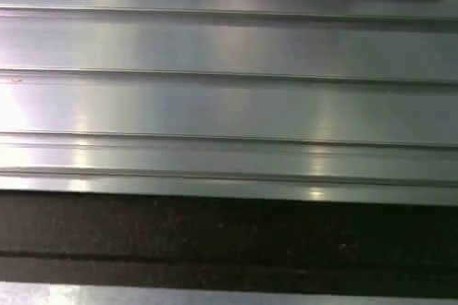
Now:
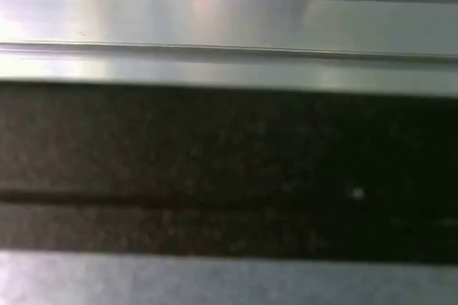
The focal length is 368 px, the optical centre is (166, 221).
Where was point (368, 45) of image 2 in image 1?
[399, 73]
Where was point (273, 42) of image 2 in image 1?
[313, 69]
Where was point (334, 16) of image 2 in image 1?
[368, 46]
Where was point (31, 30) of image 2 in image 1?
[92, 58]
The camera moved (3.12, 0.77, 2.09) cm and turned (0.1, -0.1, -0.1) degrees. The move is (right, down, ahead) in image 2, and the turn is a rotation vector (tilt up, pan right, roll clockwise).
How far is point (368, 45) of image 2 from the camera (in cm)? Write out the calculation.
In image 1: (399, 73)
Lens distortion: small
Without the rotation = (399, 73) rotated by (-0.1, 0.1, 0.1) degrees = (400, 74)
Parallax in x = 400 - 368 = 32 px
Pixels from centre = 400 - 166 = 234 px
Depth = (focal length * move right - pixels from centre * move ahead) / parallax = (368 * 3.12 - 234 * 2.09) / 32 = (1148.16 - 489.06) / 32 = 659.1 / 32 = 20.6 cm
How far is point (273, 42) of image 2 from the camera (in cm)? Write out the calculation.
In image 1: (313, 69)
Lens distortion: small
Without the rotation = (313, 69) rotated by (-0.1, 0.1, 0.1) degrees = (314, 70)
Parallax in x = 314 - 273 = 41 px
Pixels from centre = 314 - 166 = 148 px
Depth = (focal length * move right - pixels from centre * move ahead) / parallax = (368 * 3.12 - 148 * 2.09) / 41 = (1148.16 - 309.32) / 41 = 838.84 / 41 = 20.5 cm
